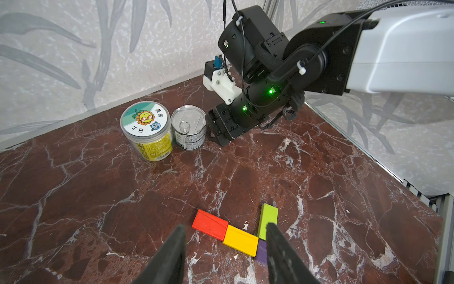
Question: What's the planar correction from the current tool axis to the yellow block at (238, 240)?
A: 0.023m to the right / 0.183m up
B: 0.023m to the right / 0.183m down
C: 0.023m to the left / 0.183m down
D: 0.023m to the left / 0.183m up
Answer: B

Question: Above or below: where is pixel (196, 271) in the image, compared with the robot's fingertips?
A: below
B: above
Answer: A

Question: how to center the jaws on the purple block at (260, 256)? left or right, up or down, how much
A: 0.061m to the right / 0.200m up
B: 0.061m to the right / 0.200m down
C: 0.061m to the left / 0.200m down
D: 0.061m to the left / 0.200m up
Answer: B

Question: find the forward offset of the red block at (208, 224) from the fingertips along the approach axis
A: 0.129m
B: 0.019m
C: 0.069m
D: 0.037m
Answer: A

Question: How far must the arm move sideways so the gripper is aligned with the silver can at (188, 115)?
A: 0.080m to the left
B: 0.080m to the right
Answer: A

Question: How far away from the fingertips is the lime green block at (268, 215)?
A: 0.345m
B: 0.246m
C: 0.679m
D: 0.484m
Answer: B

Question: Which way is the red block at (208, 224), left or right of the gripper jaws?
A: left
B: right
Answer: A

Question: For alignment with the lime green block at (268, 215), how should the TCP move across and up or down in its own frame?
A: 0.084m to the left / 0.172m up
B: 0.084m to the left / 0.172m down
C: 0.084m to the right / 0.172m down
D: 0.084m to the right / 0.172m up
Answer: C

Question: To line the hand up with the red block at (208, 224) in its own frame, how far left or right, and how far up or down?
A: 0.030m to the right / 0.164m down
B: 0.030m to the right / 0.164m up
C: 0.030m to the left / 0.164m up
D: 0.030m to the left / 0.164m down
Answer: D

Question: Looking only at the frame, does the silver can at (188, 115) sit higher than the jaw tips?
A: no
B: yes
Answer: B

